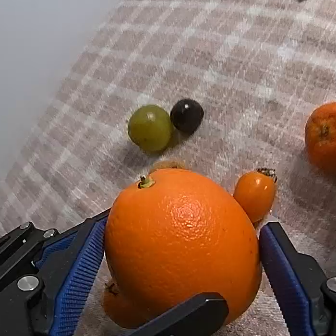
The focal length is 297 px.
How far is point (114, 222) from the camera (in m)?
0.108
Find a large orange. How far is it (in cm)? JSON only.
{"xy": [177, 245], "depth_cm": 9.6}
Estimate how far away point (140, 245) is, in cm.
9.8
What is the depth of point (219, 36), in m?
0.242
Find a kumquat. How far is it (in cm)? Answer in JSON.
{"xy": [254, 195], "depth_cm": 15.5}
